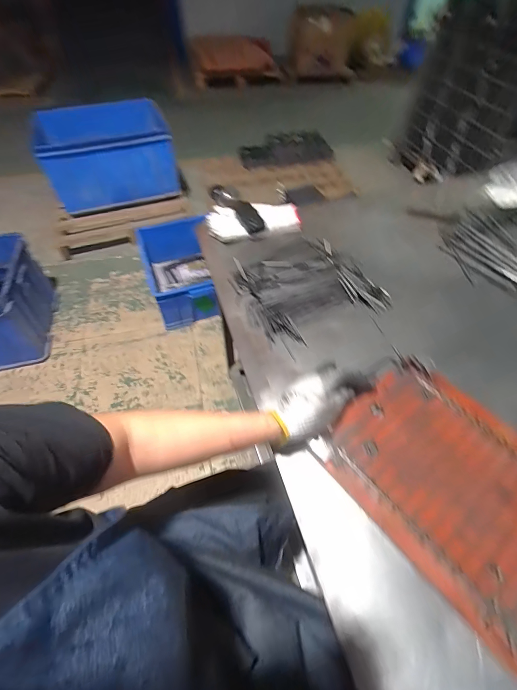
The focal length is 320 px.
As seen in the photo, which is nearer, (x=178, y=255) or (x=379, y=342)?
(x=379, y=342)

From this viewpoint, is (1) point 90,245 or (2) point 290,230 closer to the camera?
(2) point 290,230

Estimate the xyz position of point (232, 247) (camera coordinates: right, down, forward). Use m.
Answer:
(-0.062, -0.229, 0.759)

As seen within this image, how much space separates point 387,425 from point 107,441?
1.228 feet

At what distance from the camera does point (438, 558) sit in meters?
0.372

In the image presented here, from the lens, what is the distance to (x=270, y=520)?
1.921ft

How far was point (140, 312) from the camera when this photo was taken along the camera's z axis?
5.335 feet

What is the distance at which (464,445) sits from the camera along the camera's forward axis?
44.6cm

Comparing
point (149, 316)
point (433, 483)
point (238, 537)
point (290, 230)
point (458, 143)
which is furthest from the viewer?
point (458, 143)

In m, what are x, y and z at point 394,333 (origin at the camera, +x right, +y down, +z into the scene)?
(0.254, -0.022, 0.602)

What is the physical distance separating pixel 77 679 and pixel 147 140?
7.006 ft

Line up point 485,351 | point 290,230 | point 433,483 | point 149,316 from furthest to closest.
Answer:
point 149,316, point 290,230, point 485,351, point 433,483

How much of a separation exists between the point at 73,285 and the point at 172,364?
0.787 meters

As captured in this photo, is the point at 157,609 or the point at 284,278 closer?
the point at 157,609

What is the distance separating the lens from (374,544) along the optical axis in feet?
1.295

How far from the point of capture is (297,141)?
82.86 inches

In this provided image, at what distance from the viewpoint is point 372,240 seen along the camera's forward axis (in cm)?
73.6

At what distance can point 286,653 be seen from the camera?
0.423 meters

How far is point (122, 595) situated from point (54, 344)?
5.003 feet

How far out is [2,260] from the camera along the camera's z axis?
4.703ft

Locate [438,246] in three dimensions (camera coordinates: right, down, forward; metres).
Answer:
(0.404, -0.222, 0.724)

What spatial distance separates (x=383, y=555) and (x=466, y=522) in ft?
0.355

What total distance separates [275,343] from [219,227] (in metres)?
0.369
